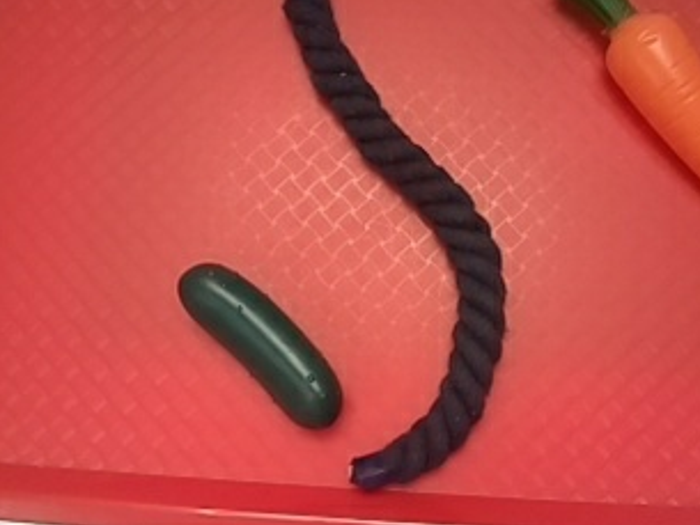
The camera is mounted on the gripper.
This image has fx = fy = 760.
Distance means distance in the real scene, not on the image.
* **point-to-point distance point (650, 28)–point (154, 120):** 0.192 metres.
* **point (386, 1) camera distance:** 0.311 metres.
* **camera depth of the red tray at (33, 480):** 0.280 metres.
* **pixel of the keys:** Not found.
* **plastic pickle visible:** Yep.
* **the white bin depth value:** Not in this picture.
